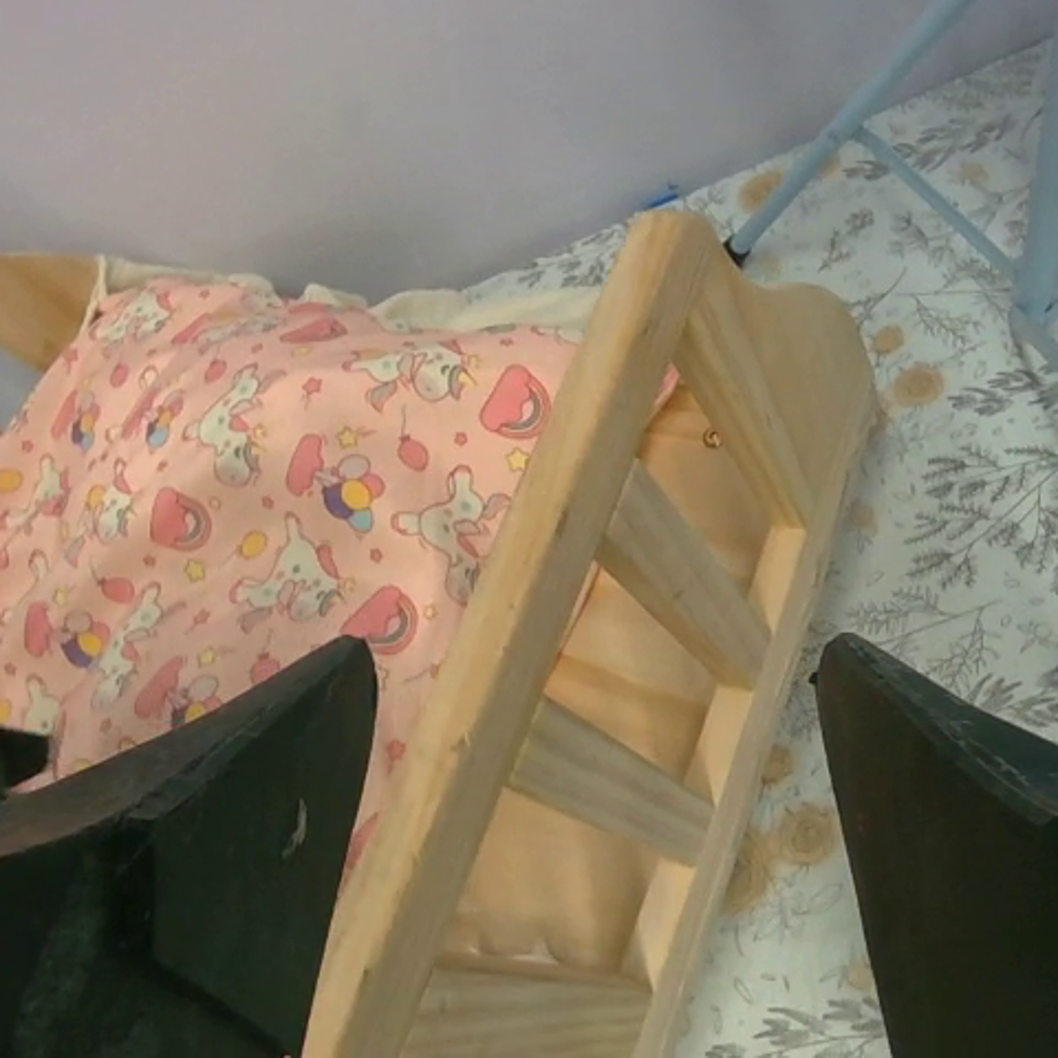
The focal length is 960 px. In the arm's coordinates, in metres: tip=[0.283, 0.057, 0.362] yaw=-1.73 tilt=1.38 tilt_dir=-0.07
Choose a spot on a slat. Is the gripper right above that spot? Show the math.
Slat: pixel (580, 772)
Going straight down, the gripper lands at: (909, 914)
Error right in the image ≈ -0.061 m
Error up in the image ≈ 0.018 m
Image right, in the arm's axes = (cos(yaw), sin(yaw)) = (cos(-1.73), sin(-1.73)) = (-0.159, -0.987)
Image up, in the arm's axes = (-sin(yaw), cos(yaw)) = (0.987, -0.159)
Move = error right × image right + error up × image up = -0.061 × (-0.159, -0.987) + 0.018 × (0.987, -0.159) = (0.027, 0.057) m
Target = tip + move = (0.283, 0.057) + (0.027, 0.057) = (0.310, 0.114) m
Length of the move = √(0.027² + 0.057²) = 0.063 m
Lined up (within 0.02 m)? 0.063 ≥ 0.02, so no
